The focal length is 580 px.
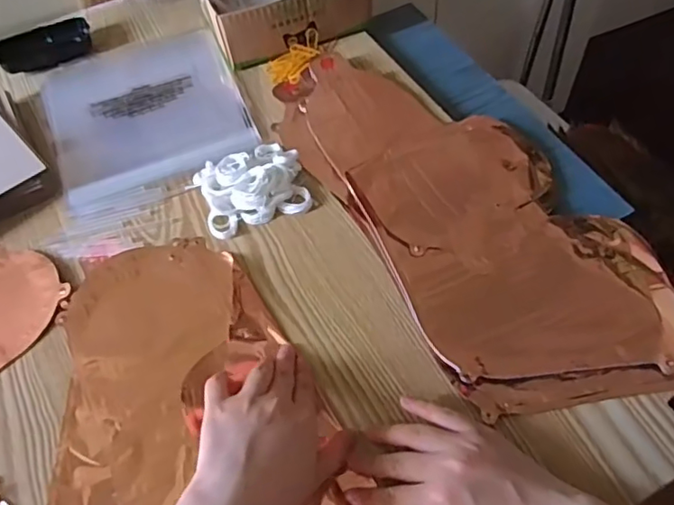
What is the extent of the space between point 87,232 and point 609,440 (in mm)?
492

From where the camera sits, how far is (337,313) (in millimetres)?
495

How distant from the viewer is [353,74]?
63.8 cm

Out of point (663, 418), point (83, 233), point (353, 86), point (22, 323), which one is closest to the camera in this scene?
point (663, 418)

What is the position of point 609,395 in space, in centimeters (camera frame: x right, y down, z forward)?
(20.9, 11.0, 44.2)

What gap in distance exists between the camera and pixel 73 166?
0.601 metres

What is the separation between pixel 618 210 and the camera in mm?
557

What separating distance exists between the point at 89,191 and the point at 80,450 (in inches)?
10.25

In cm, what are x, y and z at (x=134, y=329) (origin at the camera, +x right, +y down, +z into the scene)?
(-17.5, 6.7, 49.9)

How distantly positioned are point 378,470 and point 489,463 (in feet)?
0.255

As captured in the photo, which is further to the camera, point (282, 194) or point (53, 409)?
point (282, 194)

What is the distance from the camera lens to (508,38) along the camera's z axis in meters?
1.216

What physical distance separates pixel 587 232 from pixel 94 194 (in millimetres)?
483

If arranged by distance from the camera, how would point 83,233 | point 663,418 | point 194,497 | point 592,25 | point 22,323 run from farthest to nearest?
point 592,25 → point 83,233 → point 22,323 → point 663,418 → point 194,497

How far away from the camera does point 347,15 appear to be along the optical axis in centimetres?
68.3

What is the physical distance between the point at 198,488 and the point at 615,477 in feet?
0.946

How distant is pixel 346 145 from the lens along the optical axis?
591mm

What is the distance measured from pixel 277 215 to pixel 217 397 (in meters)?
0.207

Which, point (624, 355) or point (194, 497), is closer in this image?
point (194, 497)

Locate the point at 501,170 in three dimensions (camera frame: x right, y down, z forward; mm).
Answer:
(157, -78, 552)

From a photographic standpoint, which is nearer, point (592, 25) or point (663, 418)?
point (663, 418)

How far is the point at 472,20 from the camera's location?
1159 mm

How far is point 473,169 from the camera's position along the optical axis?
55.4cm
